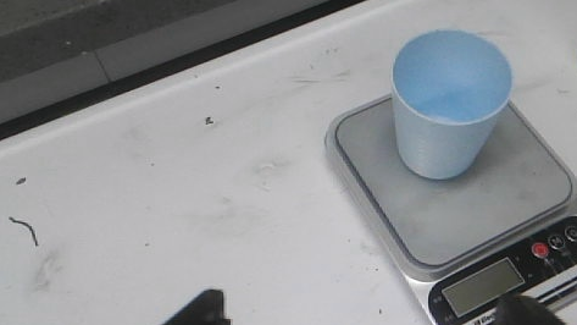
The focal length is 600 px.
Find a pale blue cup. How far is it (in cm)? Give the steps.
Position in the image: (451, 78)
Opposite edges: (451, 31), (451, 176)
Size in the image = 176 - 31 = 145 px
Physical size ≈ 9.6 cm
Distance from the camera = focal length × physical size / size in the image = 600 × 9.6 / 145 = 39.7 cm
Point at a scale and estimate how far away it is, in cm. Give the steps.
Position in the image: (489, 231)
Opposite edges: (388, 251), (551, 150)
Size in the image = √((551 - 388)² + (251 - 150)²) = 192 px
Physical size ≈ 14.3 cm
Distance from the camera = focal length × physical size / size in the image = 600 × 14.3 / 192 = 44.7 cm
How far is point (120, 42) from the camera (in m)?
0.474
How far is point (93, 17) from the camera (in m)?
0.431
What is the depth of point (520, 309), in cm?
10.7
